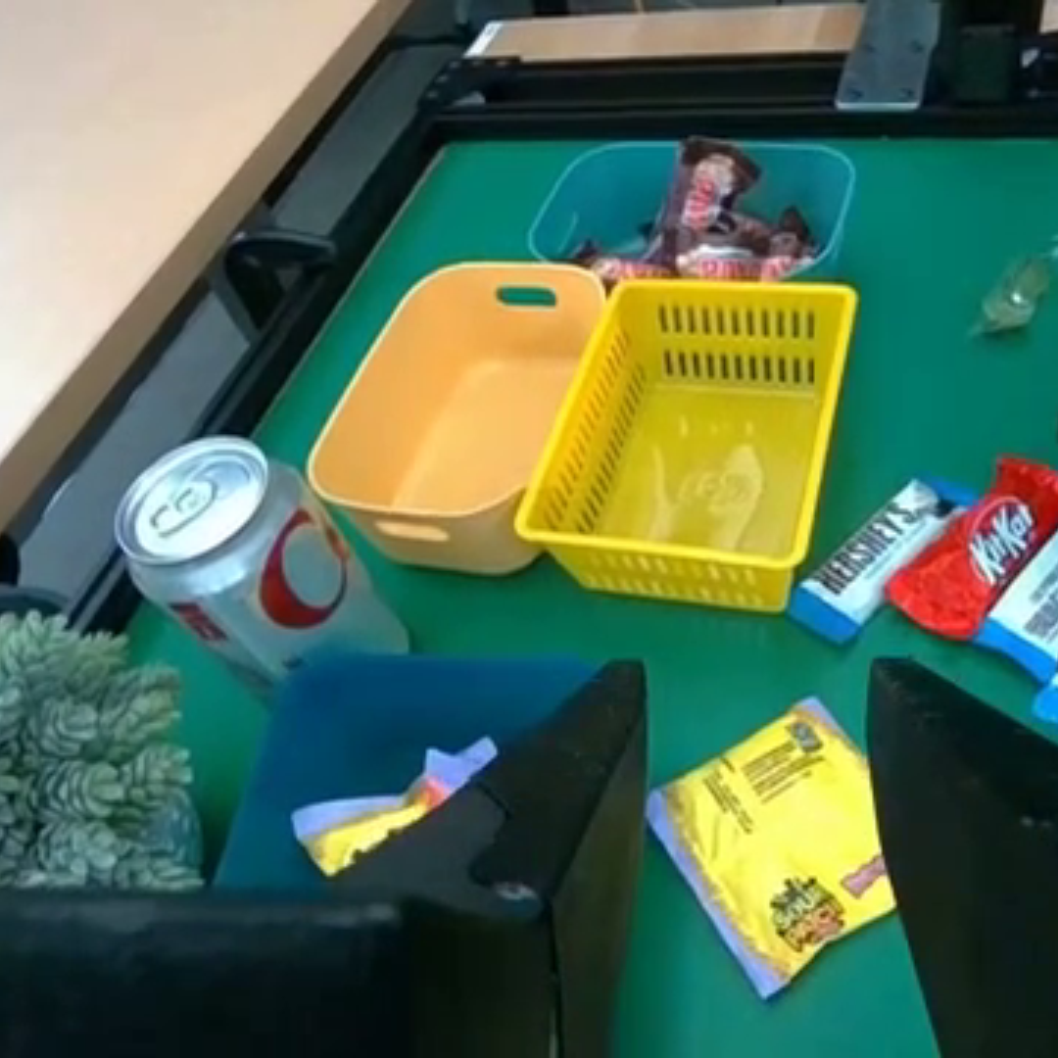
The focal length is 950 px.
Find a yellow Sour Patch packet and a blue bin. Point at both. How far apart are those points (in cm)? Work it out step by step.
Yellow Sour Patch packet: pixel (759, 821), depth ≈ 33.2 cm
Blue bin: pixel (603, 204), depth ≈ 52.3 cm
Offset in the image plane ≈ 28.9 cm
Depth offset = 52.3 - 33.2 = 19.1 cm
Straight-line distance = √(offset in the image plane² + depth offset²) = √(28.9² + 19.1²) = 34.6 cm
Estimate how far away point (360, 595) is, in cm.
36.1
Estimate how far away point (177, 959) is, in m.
0.04
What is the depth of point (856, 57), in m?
0.60
